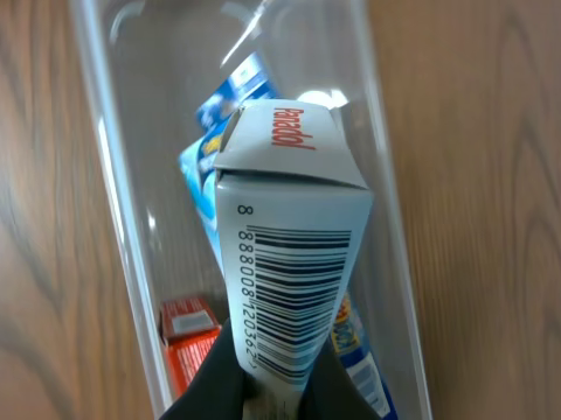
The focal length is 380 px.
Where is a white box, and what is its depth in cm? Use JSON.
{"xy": [292, 193], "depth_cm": 5.3}
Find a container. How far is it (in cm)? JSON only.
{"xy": [165, 47], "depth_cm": 25.5}
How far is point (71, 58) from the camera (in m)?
0.234
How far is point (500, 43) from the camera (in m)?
0.375
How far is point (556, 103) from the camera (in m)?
0.403
